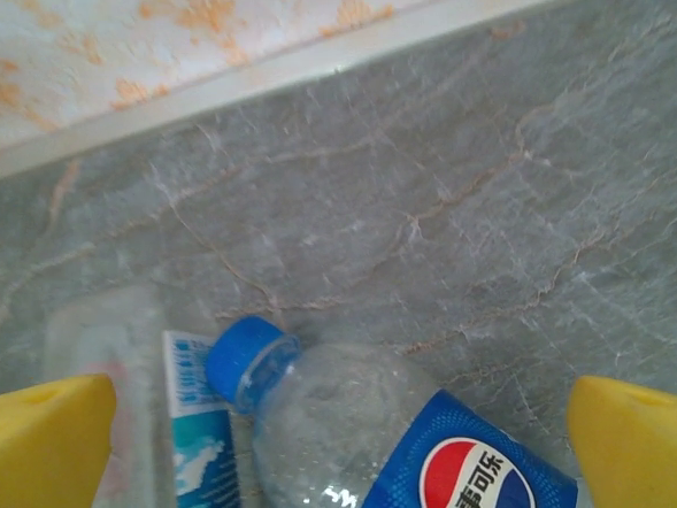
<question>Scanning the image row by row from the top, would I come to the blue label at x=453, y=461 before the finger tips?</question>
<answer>no</answer>
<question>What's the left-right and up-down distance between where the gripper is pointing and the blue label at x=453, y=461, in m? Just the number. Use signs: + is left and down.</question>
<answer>(-0.028, 0.029)</answer>
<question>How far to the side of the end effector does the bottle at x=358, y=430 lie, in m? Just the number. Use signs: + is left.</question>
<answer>-0.004</answer>
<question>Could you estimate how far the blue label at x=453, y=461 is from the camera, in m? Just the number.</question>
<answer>0.112</answer>
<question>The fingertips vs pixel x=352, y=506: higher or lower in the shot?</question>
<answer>higher</answer>
